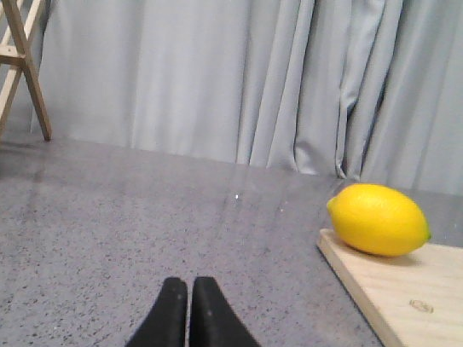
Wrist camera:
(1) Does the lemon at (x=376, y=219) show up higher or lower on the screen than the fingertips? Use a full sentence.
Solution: In the shot, the lemon at (x=376, y=219) appears higher than the fingertips.
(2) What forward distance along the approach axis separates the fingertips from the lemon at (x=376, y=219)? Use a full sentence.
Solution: Along where the gripper points, the separation between its tips and the lemon at (x=376, y=219) is 24.5 cm.
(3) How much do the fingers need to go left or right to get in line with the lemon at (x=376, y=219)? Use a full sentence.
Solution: The lateral move that lines the hand up with the lemon at (x=376, y=219) is 17.0 cm to the right.
